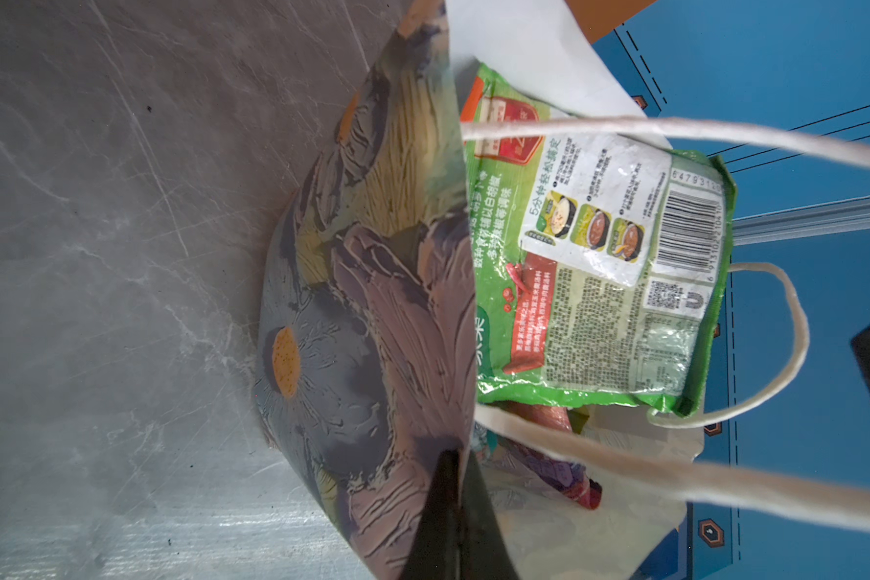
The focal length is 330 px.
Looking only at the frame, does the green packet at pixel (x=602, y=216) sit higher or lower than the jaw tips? The green packet at pixel (x=602, y=216) is higher in the frame.
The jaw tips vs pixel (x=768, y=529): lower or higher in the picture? In the picture, the jaw tips appear higher than pixel (x=768, y=529).
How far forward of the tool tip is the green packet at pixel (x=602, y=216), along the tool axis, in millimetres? The green packet at pixel (x=602, y=216): 86 mm.
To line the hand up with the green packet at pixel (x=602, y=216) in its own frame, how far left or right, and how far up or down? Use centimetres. It's 6.6 cm right and 4.5 cm up in the gripper's frame.
